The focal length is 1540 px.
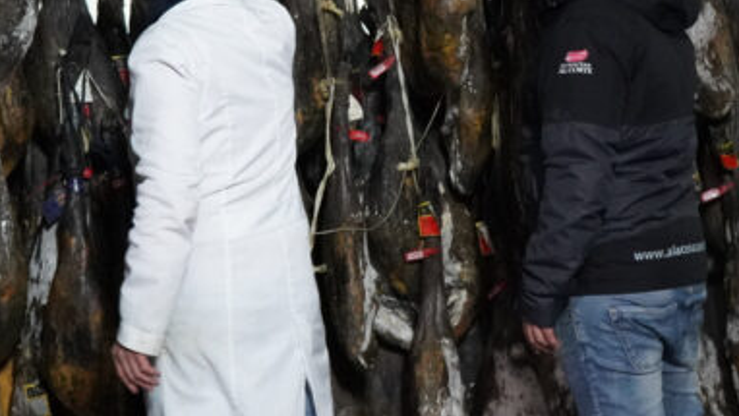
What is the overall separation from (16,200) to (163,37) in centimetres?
91

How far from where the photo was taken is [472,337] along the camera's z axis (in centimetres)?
437

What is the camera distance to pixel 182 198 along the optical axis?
278 cm

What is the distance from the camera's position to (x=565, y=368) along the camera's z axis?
10.9ft

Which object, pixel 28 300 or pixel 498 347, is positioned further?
pixel 498 347

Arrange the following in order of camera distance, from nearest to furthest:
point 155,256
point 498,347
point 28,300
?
point 155,256, point 28,300, point 498,347

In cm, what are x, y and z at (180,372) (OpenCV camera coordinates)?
(-35, 31, 287)

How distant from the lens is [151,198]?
2.78m

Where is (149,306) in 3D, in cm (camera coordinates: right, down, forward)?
(-40, 18, 279)

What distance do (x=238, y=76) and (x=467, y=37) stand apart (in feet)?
3.63

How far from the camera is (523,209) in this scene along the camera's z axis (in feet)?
13.2

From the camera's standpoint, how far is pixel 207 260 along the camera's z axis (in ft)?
9.38

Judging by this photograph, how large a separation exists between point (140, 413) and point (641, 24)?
57.7 inches

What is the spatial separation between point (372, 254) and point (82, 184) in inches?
34.7

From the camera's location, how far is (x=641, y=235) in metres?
3.20

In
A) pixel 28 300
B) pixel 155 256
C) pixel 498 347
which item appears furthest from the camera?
pixel 498 347

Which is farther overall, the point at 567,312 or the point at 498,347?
the point at 498,347

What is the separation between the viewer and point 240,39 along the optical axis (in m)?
2.90

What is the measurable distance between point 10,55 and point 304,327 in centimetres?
79

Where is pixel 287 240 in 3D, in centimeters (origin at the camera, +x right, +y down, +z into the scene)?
(-16, 6, 298)

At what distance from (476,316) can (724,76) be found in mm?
923

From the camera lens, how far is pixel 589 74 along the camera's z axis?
313cm

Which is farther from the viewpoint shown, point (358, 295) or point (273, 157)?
point (358, 295)
